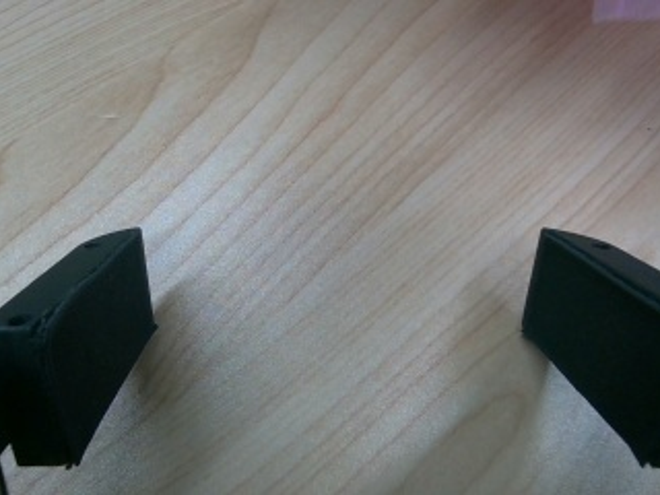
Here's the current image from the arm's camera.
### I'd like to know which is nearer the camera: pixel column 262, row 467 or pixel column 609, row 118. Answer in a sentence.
Between pixel column 262, row 467 and pixel column 609, row 118, the one more in the foreground is pixel column 262, row 467.

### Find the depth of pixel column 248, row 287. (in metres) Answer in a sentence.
The camera sees pixel column 248, row 287 at a depth of 0.103 m.

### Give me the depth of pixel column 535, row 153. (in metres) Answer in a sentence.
The camera is separated from pixel column 535, row 153 by 0.124 m.

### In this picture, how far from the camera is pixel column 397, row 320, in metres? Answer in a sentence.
From the look of it, pixel column 397, row 320 is 0.102 m from the camera.

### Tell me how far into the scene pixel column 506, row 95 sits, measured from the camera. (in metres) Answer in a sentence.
In this image, the depth of pixel column 506, row 95 is roughly 0.133 m.

